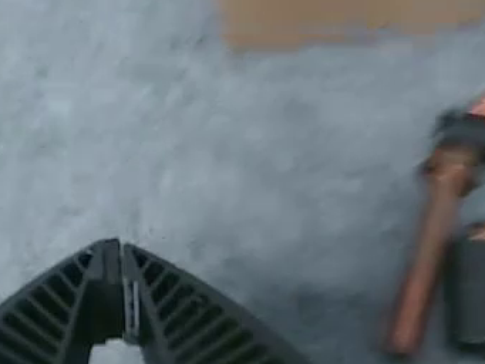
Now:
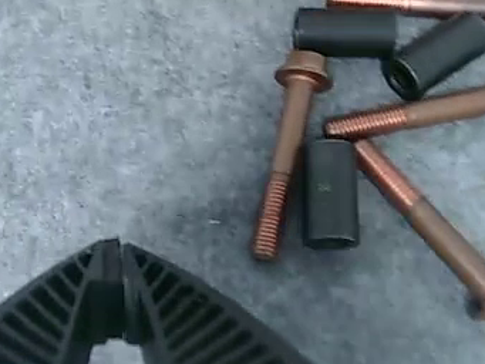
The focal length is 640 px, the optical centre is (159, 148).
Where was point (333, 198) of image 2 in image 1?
[484, 300]
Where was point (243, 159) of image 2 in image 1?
[376, 251]
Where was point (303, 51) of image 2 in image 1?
[452, 147]
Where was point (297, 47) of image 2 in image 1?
[445, 144]
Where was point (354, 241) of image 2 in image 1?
out of view
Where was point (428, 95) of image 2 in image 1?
out of view
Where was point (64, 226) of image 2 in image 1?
hidden
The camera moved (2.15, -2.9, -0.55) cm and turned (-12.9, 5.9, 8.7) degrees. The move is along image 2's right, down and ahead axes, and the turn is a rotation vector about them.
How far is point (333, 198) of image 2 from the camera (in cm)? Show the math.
Match in image 1: (484, 300)
Lens distortion: small
Corrected for the turn = (484, 300) rotated by (12.9, -5.9, -8.7) degrees = (407, 108)
Shift in y = 108 - 198 = -90 px
Pixels from centre = 108 - 148 = -40 px
Depth = (focal length * move down - pixels from centre * move ahead) / shift = (640 * (-2.9) - (-40) * (-0.55)) / (-90) = (-1856 - 22) / (-90) = -1878 / (-90) = 20.9 cm
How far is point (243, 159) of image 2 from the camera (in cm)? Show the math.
Match in image 1: (376, 251)
Lens distortion: small
Corrected for the turn = (376, 251) rotated by (12.9, -5.9, -8.7) degrees = (306, 78)
Shift in y = 78 - 159 = -81 px
Pixels from centre = 78 - 148 = -70 px
Depth = (focal length * move down - pixels from centre * move ahead) / shift = (640 * (-2.9) - (-70) * (-0.55)) / (-81) = (-1856 - 38.5) / (-81) = -1894.5 / (-81) = 23.4 cm
